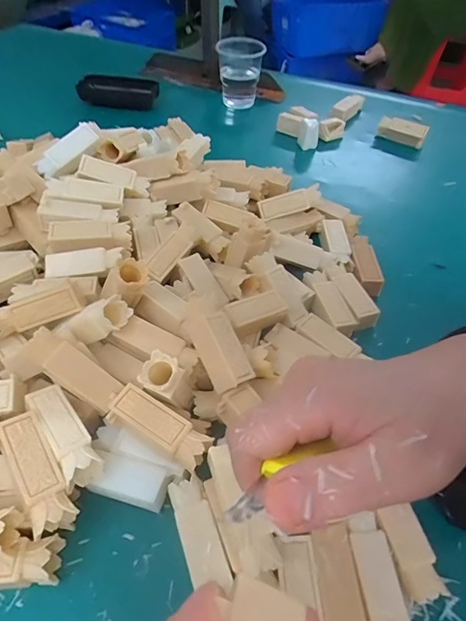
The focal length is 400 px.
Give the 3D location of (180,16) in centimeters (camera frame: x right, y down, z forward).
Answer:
(-27.4, -153.1, 206.2)

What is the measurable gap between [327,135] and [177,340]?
1.263 feet

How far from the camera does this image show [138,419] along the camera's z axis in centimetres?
22.7

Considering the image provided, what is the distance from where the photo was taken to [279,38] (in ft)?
6.268

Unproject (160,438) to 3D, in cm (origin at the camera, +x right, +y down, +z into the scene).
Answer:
(-4.1, 7.2, 22.2)

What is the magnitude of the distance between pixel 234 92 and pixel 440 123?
0.298 m

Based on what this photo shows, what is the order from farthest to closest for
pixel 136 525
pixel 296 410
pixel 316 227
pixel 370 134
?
pixel 370 134 > pixel 316 227 > pixel 136 525 > pixel 296 410

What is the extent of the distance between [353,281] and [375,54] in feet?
5.488

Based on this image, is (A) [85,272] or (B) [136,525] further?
(A) [85,272]

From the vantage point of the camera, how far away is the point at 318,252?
34.4cm

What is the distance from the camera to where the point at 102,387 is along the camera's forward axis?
0.240m

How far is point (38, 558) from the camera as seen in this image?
0.201 m

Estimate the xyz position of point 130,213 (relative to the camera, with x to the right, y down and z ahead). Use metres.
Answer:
(-0.090, -0.085, 0.345)

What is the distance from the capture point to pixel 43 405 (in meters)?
0.230

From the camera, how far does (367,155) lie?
1.645ft

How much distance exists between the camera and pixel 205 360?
0.249 meters

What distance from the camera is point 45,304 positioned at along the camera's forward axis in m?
0.271

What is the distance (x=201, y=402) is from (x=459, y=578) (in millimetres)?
171

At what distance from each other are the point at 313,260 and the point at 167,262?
12.7 cm

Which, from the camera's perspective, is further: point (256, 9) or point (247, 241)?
point (256, 9)

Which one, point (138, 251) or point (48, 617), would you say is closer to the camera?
point (48, 617)

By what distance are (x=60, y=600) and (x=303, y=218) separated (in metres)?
0.337

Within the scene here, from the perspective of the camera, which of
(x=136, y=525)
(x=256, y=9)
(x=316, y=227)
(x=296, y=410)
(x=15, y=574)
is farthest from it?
(x=256, y=9)
